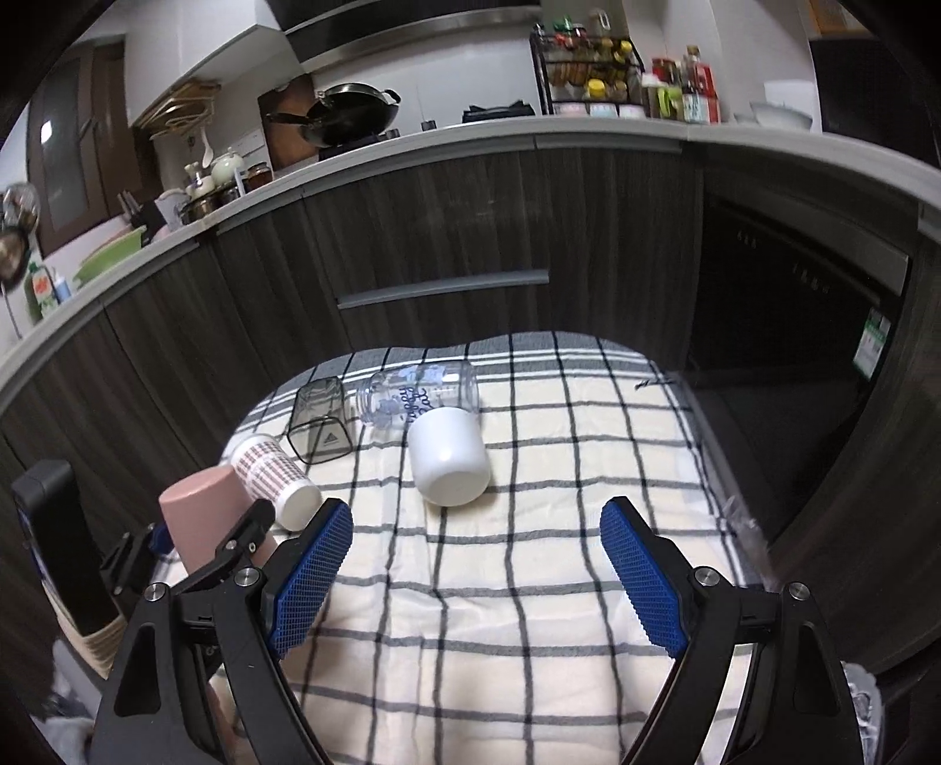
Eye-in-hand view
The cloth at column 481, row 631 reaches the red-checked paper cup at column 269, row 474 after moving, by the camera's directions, 196 millimeters left, 95 millimeters up and 74 millimeters forward.
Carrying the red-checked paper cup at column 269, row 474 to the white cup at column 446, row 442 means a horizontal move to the right in the frame.
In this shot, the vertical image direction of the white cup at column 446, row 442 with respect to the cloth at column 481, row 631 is up.
